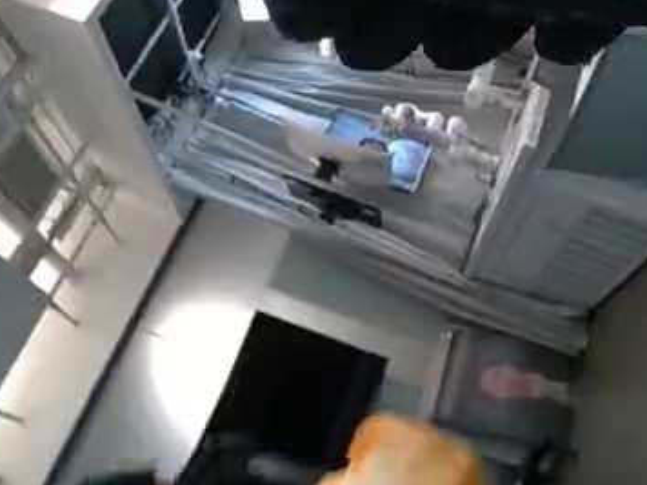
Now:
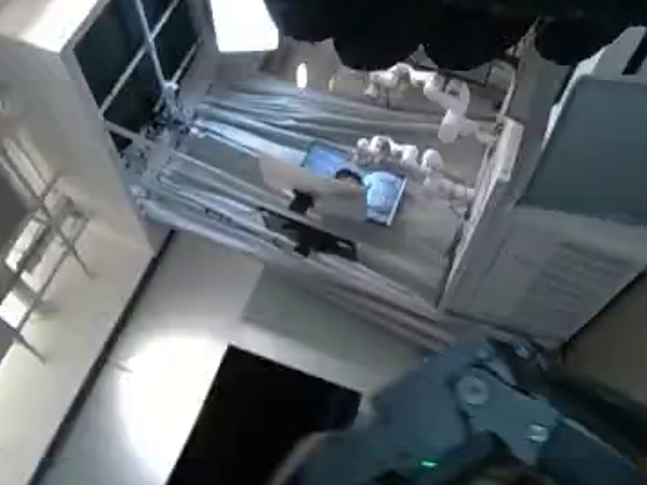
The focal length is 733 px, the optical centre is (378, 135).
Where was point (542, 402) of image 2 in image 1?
moved
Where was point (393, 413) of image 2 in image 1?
moved
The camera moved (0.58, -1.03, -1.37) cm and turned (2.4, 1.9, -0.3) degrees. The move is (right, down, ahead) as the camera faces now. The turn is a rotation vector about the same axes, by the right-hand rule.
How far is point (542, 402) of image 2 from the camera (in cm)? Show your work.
In image 1: it moved, so can't triangulate
Estimated depth ≈ 16.1 cm
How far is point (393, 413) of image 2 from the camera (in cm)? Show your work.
In image 1: it moved, so can't triangulate
Estimated depth ≈ 18.3 cm
